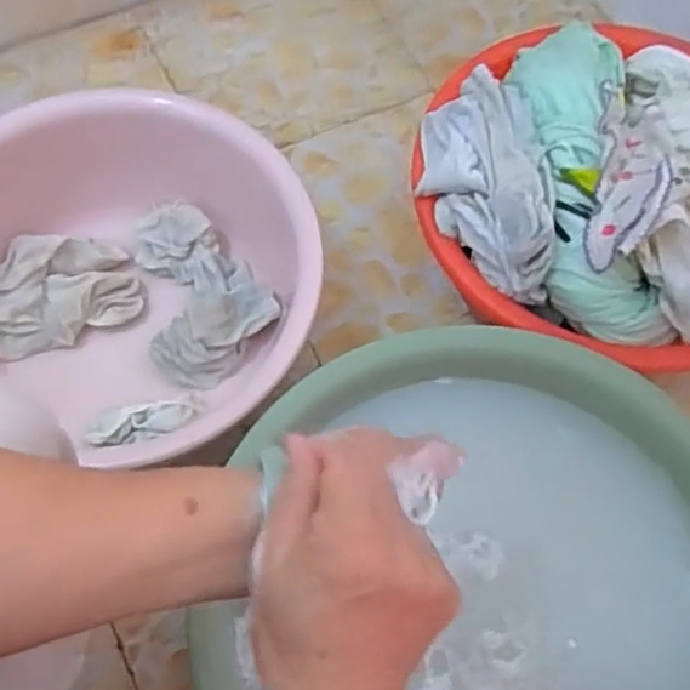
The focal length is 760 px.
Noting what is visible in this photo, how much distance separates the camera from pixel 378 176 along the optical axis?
94.4cm

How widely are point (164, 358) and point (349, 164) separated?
0.34 metres

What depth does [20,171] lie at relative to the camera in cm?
77.7

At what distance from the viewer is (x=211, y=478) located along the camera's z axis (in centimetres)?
35.3

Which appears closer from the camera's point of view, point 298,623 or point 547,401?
point 298,623

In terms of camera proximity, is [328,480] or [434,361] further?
[434,361]

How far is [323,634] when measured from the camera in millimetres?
299

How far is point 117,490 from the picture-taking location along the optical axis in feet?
1.09

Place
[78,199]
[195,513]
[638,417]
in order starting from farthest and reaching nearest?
[78,199]
[638,417]
[195,513]

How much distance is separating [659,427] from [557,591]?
168 millimetres

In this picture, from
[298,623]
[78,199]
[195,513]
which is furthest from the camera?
[78,199]

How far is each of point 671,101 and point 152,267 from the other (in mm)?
567

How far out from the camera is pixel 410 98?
3.253 ft

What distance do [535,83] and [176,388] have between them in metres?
0.47

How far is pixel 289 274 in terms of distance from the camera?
0.84m

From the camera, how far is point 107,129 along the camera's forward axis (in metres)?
0.78

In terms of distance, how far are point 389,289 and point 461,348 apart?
21.9cm

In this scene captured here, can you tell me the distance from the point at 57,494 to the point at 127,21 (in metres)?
0.87

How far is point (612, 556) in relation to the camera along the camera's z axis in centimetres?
63.1

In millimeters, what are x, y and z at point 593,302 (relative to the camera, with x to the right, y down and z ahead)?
(217, -36, 685)

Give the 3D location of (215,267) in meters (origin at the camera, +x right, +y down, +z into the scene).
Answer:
(-0.143, -0.084, 0.838)

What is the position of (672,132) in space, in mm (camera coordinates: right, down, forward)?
(304, -196, 741)

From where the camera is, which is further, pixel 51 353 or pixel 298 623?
pixel 51 353
